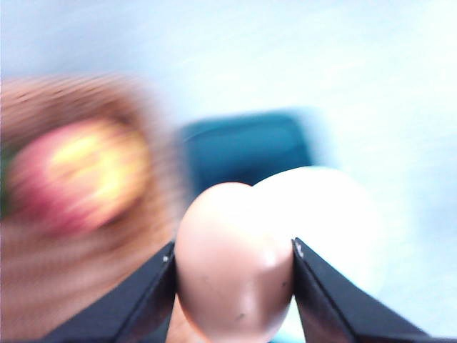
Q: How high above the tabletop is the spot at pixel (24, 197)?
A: 0.072 metres
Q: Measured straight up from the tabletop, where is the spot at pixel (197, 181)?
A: 0.000 metres
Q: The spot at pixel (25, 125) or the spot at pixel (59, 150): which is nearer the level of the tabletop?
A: the spot at pixel (25, 125)
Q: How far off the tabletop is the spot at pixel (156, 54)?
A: 0.000 metres
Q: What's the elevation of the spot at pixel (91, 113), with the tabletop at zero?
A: 0.051 metres
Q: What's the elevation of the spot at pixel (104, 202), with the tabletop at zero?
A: 0.069 metres
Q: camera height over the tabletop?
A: 0.304 metres
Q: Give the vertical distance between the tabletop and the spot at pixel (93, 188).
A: 0.078 metres
